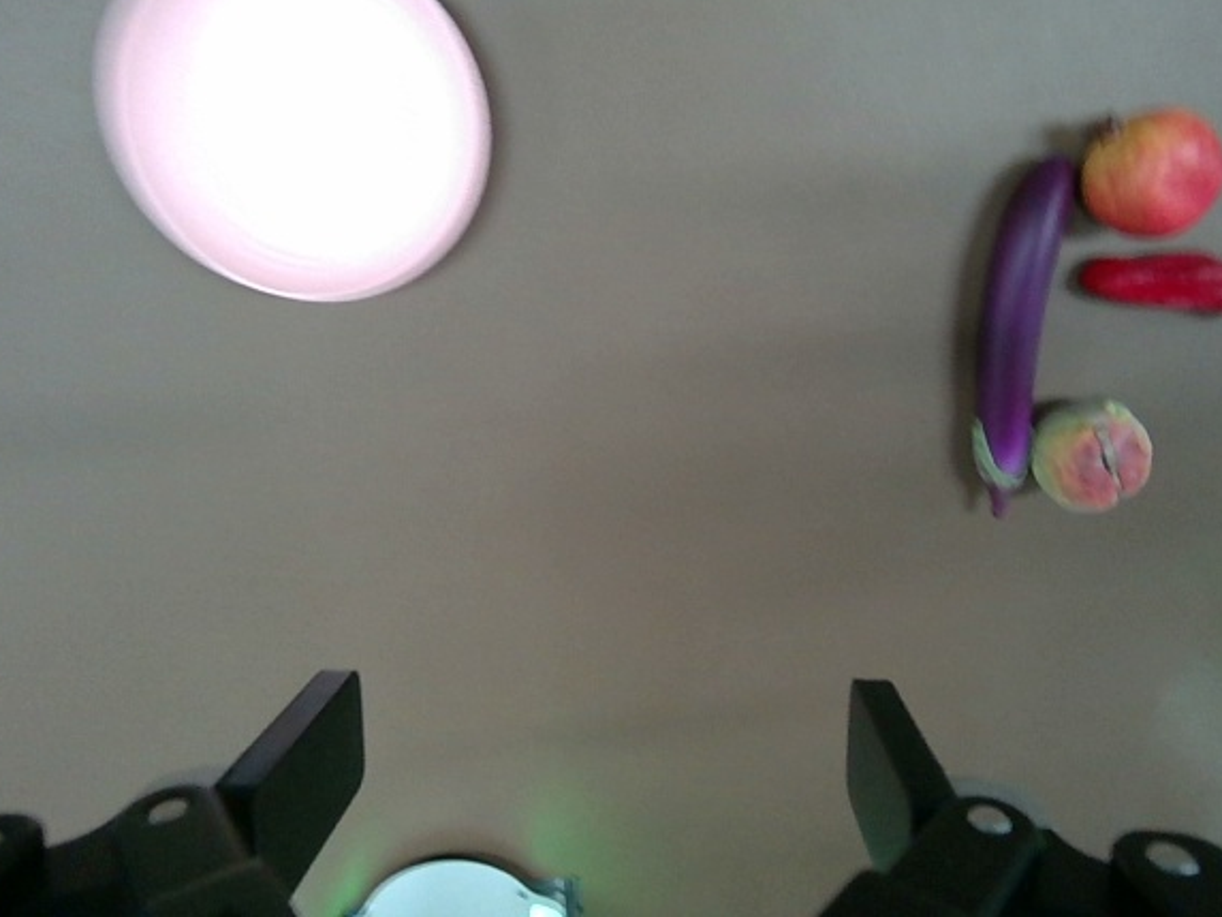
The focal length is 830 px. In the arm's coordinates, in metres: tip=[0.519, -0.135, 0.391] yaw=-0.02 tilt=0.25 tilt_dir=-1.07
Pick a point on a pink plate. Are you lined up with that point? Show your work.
Pink plate: pixel (291, 105)
Where the gripper would land: (565, 332)
Gap right in the image: about -0.149 m
Gap up in the image: about 0.140 m
Image right, in the arm's axes = (cos(yaw), sin(yaw)) = (cos(-0.02), sin(-0.02)) = (1.000, -0.020)
Image up, in the arm's axes = (-sin(yaw), cos(yaw)) = (0.020, 1.000)
Move = gap right * image right + gap up * image up = -0.149 * (1.000, -0.020) + 0.140 * (0.020, 1.000) = (-0.146, 0.143) m
New position = tip + move = (0.519, -0.135) + (-0.146, 0.143) = (0.373, 0.008) m
Distance to move = sqrt((-0.146)^2 + 0.143^2) = 0.204 m
Lined up (within 0.02 m)? 0.204 >= 0.02, so no
